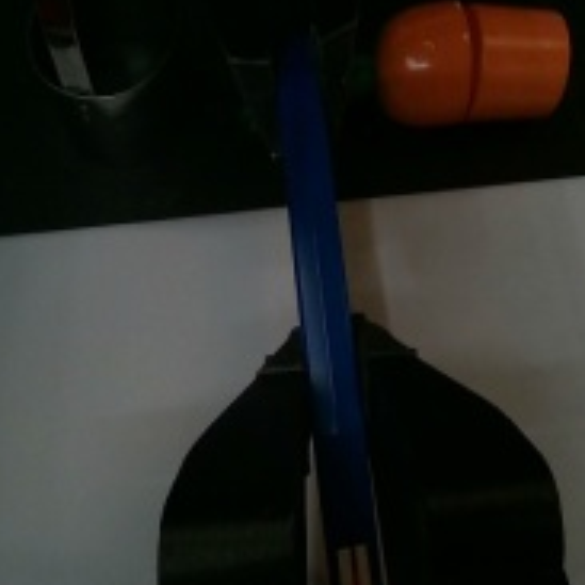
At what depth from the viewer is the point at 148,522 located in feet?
0.47

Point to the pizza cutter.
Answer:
(311, 286)

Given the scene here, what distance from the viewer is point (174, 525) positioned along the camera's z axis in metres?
0.07

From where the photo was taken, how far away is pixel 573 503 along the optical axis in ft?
0.47

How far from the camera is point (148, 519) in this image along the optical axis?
14.4 centimetres

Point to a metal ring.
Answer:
[91,11]

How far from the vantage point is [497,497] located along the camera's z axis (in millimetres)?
71

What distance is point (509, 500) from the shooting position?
0.232ft

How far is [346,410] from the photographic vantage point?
4.54 inches

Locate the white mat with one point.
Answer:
[71,350]

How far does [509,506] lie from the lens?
0.07 m
